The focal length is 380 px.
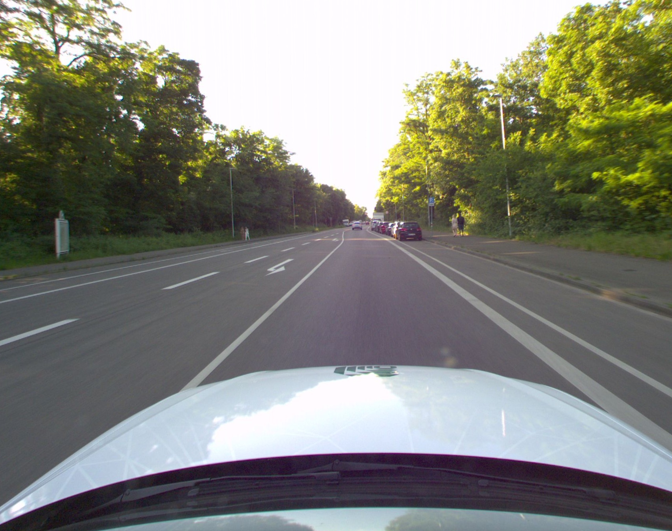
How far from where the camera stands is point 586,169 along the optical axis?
14871 mm

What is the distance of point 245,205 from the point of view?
50881 mm

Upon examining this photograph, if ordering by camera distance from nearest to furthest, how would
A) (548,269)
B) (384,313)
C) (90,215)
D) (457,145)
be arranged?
(384,313) < (548,269) < (90,215) < (457,145)

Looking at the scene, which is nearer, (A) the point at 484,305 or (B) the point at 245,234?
(A) the point at 484,305

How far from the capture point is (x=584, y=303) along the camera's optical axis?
6704 mm

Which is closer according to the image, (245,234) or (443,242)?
(443,242)

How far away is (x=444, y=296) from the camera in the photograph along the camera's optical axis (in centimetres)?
774

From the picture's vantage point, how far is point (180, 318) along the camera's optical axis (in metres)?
6.81

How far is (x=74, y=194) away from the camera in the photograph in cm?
3096

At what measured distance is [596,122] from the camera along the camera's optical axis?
683 inches

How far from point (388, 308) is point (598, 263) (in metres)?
7.52

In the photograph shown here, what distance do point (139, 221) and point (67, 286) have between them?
29.1 metres

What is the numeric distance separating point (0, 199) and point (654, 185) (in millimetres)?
35711

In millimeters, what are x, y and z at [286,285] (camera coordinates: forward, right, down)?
(9663, -1189, 459)

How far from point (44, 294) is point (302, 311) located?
8.07 m

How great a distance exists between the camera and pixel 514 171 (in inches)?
854

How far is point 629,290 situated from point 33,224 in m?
34.5

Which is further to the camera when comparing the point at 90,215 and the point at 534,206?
the point at 90,215

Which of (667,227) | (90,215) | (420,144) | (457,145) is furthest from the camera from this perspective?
(420,144)

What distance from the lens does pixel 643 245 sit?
11.2 m

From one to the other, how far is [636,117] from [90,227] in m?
33.6

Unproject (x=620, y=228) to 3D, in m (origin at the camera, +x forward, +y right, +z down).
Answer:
(13.66, 10.75, -1.37)

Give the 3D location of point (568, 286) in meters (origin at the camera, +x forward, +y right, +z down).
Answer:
(8.52, 5.34, 0.46)
